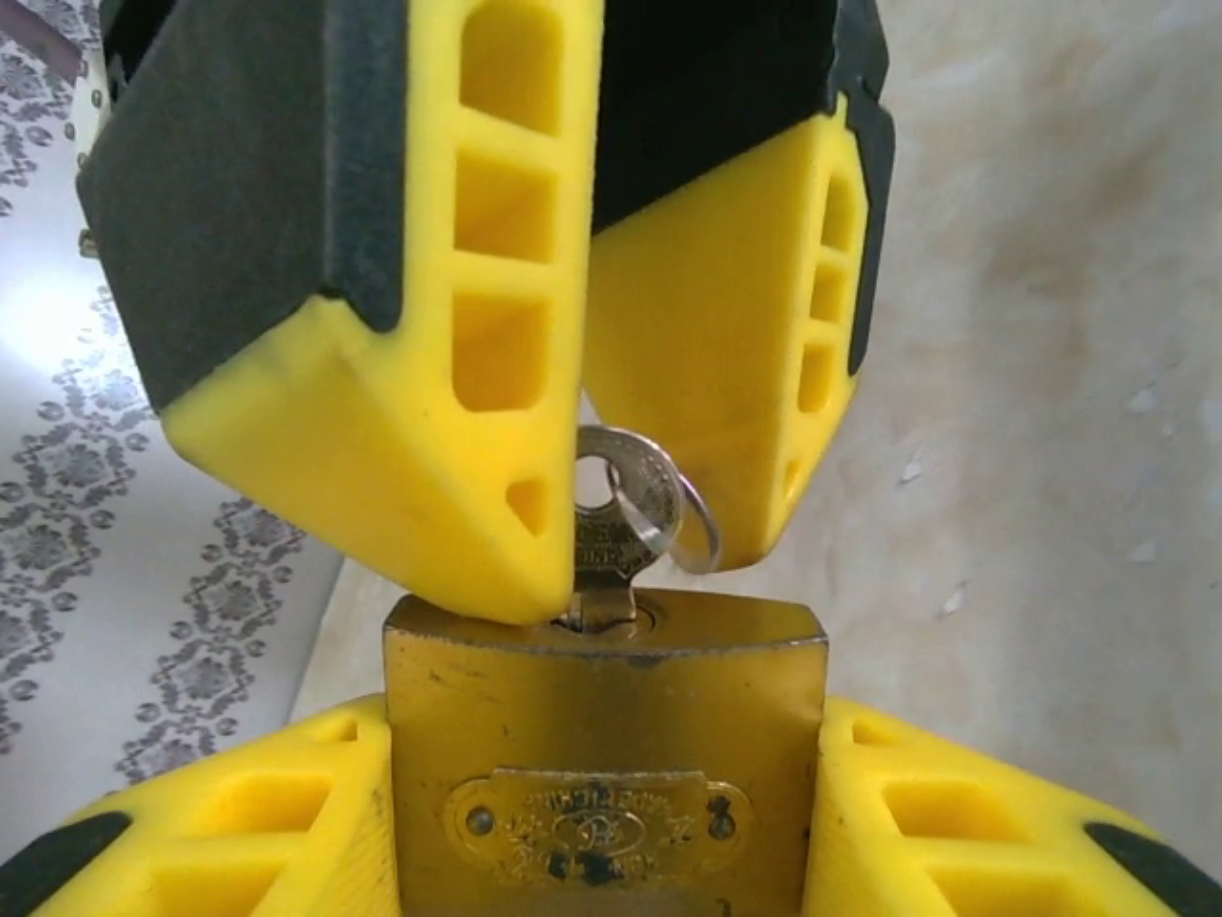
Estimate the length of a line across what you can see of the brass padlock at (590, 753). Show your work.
Actual size: about 4.4 cm
Edge pixels: (392, 753), (816, 753)
Apparent size = 816 - 392 = 424 px
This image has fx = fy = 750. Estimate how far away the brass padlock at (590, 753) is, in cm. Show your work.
Depth = focal length * actual size / apparent size = 750 * 4.4 / 424 = 7.8 cm
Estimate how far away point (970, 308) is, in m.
0.28
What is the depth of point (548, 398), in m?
0.07
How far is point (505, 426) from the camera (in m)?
0.06
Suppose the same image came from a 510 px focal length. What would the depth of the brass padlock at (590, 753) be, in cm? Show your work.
Depth = focal length * actual size / apparent size = 510 * 4.4 / 424 = 5.3 cm
